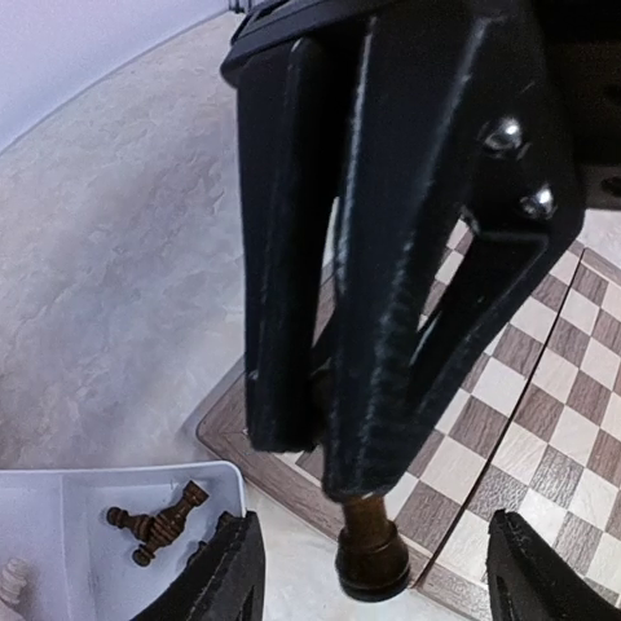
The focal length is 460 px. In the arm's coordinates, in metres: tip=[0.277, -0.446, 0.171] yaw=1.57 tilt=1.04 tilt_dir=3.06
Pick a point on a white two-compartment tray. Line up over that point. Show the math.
White two-compartment tray: at (35, 516)
Going straight down, the gripper lands at: (374, 536)
Error right in the picture ≈ -0.184 m
Error up in the picture ≈ 0.001 m
Picture right, in the arm's axes = (cos(yaw), sin(yaw)) = (cos(1.57), sin(1.57)) = (0.001, 1.000)
Picture up, in the arm's axes = (-sin(yaw), cos(yaw)) = (-1.000, 0.001)
Move = error right × picture right + error up × picture up = -0.184 × (0.001, 1.000) + 0.001 × (-1.000, 0.001) = (-0.001, -0.184) m
Goal = tip + move = (0.277, -0.446) + (-0.001, -0.184) = (0.276, -0.630) m
Length of the move = √((-0.001)² + (-0.184)²) = 0.184 m
Lined up already (within 0.02 m)? 0.184 ≥ 0.02, so no
